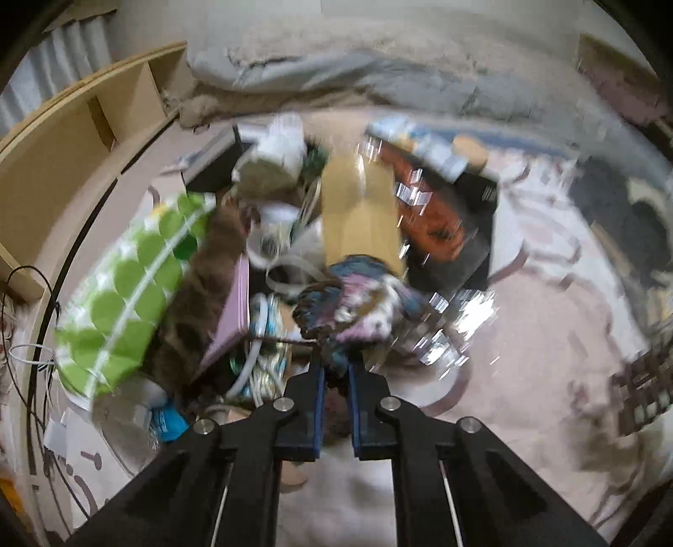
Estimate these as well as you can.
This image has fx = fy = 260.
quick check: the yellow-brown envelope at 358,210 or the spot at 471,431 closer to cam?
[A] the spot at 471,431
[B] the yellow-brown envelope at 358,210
A
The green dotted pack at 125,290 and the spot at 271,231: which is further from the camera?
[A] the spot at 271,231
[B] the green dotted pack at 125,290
A
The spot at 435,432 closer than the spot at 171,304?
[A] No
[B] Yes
B
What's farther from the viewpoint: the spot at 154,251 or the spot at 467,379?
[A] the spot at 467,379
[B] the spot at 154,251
A
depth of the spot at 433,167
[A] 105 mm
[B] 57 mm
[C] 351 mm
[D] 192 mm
D
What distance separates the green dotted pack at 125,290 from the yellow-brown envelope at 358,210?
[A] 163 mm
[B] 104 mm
A
